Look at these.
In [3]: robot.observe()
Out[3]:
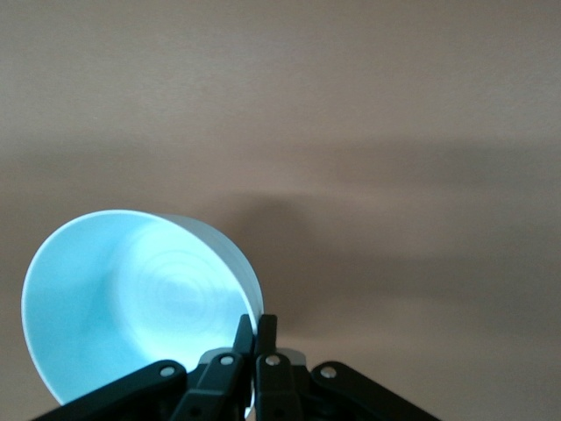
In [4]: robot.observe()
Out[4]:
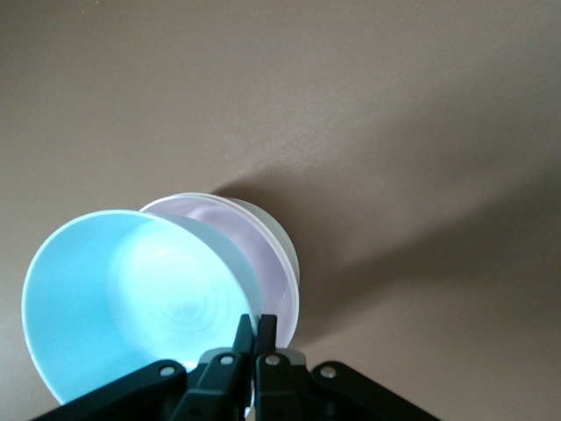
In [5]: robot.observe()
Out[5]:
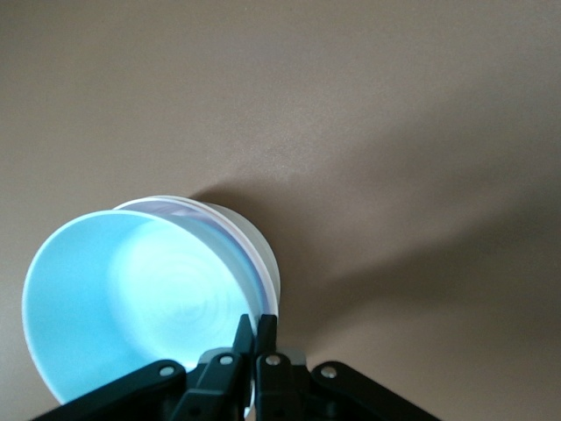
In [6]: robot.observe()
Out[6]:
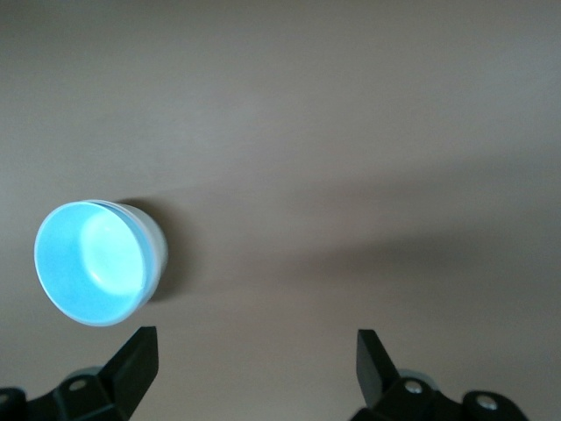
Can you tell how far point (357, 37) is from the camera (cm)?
32.1

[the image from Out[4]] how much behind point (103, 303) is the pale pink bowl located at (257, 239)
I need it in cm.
3.4

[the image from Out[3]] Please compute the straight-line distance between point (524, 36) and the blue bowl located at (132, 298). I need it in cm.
28.8

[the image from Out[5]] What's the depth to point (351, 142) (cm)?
19.1

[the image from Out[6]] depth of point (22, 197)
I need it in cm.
37.7

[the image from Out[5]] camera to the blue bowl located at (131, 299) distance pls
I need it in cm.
19.7

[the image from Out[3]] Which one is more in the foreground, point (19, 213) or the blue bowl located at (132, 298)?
blue bowl located at (132, 298)

